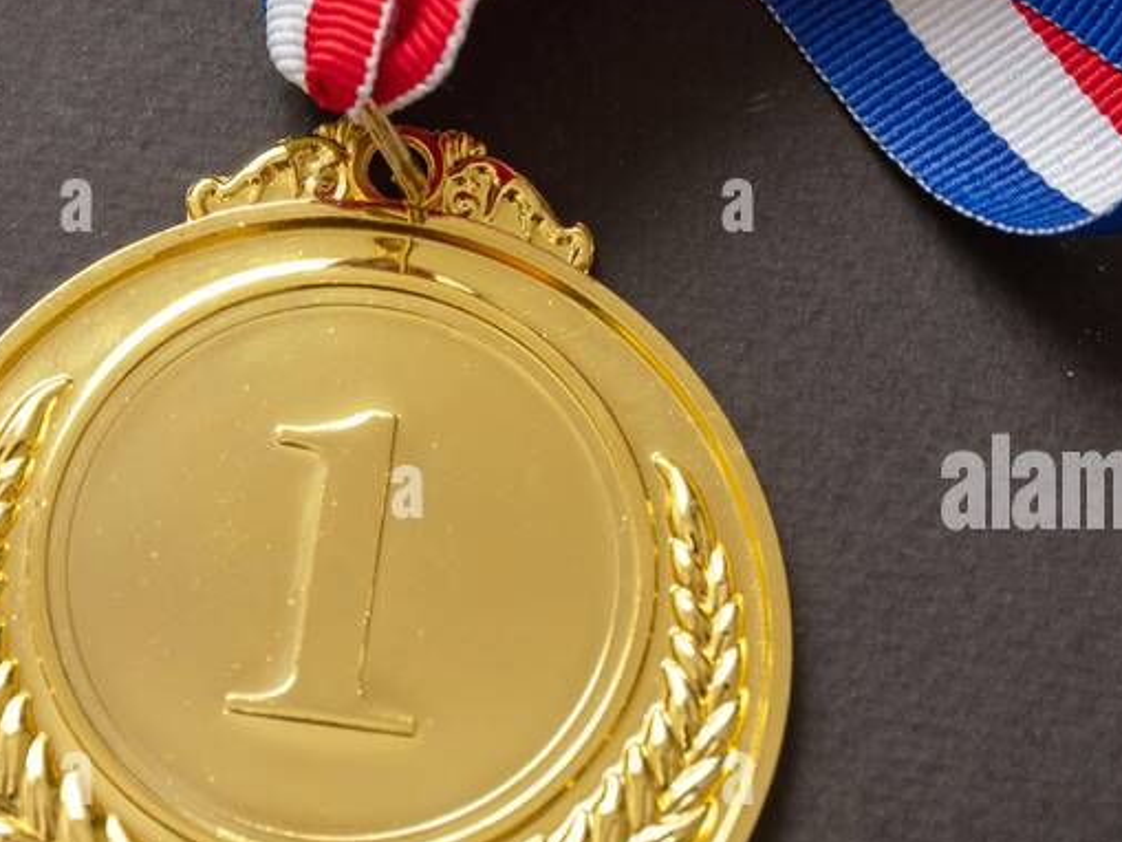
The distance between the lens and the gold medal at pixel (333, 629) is 288 mm.
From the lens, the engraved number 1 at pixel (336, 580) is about 289 mm away.
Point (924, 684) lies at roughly 297 mm from the camera.
